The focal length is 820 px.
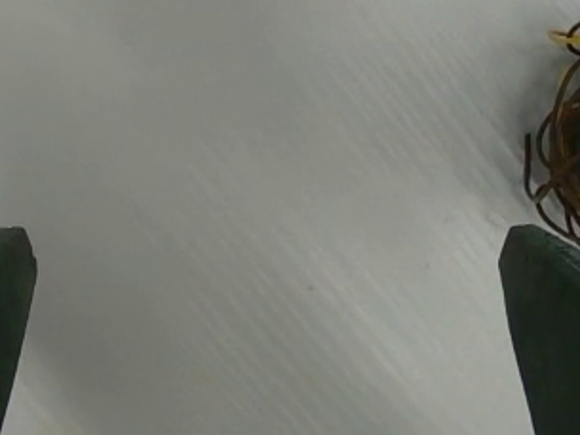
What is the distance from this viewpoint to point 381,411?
0.29m

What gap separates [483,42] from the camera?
0.29 m

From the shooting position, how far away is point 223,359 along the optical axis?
279 millimetres

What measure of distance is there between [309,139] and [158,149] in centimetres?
5.1

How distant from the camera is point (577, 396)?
0.377 feet

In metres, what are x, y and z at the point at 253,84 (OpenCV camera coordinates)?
(-0.012, -0.045, 0.275)

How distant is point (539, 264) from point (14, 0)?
199 millimetres

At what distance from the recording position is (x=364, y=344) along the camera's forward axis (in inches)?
11.32

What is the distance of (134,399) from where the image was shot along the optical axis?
0.27 metres

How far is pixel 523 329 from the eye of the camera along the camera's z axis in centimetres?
13.8

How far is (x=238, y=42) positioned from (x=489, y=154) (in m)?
0.10

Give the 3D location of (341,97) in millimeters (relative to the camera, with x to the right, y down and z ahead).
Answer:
(17, -42, 281)

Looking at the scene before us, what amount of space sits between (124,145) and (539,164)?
146mm

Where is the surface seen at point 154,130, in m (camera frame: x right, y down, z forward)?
(-0.045, -0.029, 0.270)

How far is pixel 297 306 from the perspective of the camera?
28.2cm

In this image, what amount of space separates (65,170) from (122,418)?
0.273ft

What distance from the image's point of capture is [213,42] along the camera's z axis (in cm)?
27.2

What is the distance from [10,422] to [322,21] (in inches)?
6.56

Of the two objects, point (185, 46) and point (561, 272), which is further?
point (185, 46)
